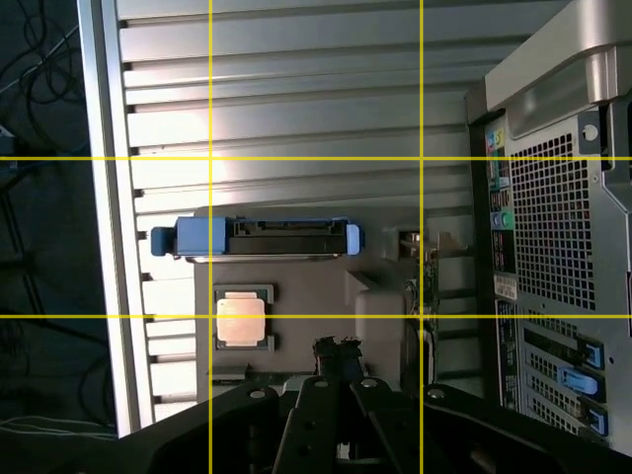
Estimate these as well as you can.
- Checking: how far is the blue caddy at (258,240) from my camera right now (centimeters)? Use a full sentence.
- The range from the camera to the blue caddy at (258,240) is 21.6 cm.
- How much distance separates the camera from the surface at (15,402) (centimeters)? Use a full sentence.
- The photo places the surface at (15,402) at a depth of 120.8 cm.
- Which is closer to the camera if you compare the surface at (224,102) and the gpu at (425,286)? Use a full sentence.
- Between the surface at (224,102) and the gpu at (425,286), the lens is nearest to the gpu at (425,286).
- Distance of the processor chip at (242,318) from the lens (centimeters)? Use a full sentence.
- Measured from the camera, the processor chip at (242,318) is 35.0 cm away.
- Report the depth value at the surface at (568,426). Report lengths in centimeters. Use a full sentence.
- The surface at (568,426) appears at a camera distance of 29.6 cm.
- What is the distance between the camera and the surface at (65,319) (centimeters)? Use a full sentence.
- The camera sees the surface at (65,319) at a depth of 117.5 cm.
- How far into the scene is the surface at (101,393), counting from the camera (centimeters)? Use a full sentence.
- Looking through the camera, the surface at (101,393) is about 120.2 cm away.
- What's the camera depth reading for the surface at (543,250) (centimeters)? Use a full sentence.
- The surface at (543,250) has a depth from the camera of 27.9 cm.
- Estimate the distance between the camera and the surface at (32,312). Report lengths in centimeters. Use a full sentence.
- From the lens, the surface at (32,312) is about 117.3 cm away.
